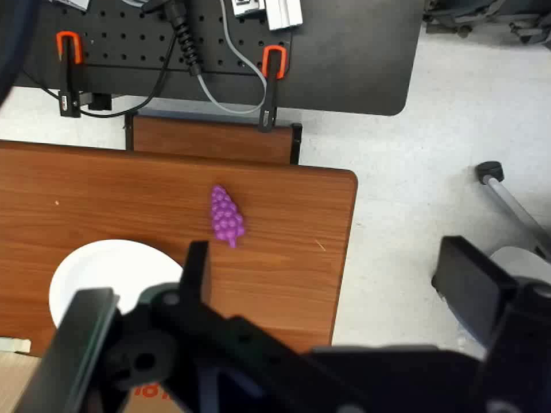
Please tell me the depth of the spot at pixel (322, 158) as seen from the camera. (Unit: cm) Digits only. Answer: 129.8
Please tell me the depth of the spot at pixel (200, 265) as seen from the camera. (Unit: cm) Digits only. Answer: 13.2
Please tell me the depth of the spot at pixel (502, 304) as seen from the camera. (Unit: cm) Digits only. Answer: 12.6
